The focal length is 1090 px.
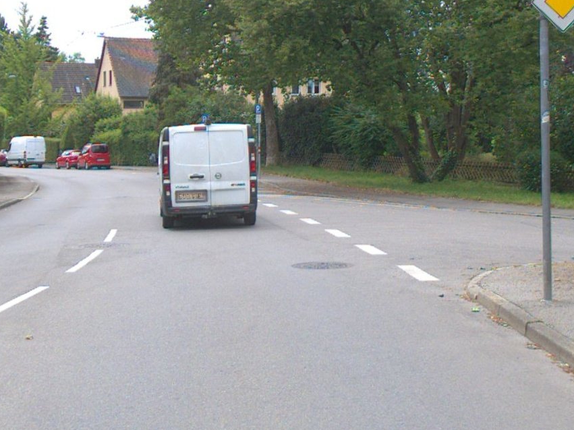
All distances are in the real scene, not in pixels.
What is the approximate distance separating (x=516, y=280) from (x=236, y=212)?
28.6 ft

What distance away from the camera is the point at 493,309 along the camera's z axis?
10.7m

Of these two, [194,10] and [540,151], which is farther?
[194,10]

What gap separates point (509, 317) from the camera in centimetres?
1009

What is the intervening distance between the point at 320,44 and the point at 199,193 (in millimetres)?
16680

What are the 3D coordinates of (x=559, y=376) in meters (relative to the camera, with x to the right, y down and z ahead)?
(1.88, 1.06, 7.64)

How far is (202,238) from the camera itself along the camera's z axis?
1869 centimetres

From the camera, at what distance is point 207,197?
66.2 ft

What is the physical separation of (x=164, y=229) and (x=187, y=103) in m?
45.7

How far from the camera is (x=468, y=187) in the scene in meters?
36.8

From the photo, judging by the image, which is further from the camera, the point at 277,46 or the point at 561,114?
the point at 561,114

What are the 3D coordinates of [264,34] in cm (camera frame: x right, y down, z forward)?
(-72, -566, 3541)

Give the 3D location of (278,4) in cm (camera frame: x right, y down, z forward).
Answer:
(-27, -658, 3535)

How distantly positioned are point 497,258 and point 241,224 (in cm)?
708

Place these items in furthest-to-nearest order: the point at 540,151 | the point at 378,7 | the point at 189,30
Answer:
1. the point at 189,30
2. the point at 540,151
3. the point at 378,7

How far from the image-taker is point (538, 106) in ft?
129

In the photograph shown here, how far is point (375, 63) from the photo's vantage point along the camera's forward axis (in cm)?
3716

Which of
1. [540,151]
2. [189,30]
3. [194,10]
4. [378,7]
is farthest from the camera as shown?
[189,30]

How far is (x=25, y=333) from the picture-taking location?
30.2 feet

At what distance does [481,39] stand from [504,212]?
8.76 meters

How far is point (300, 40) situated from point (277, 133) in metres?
18.4

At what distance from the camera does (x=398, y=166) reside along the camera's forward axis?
47125 mm
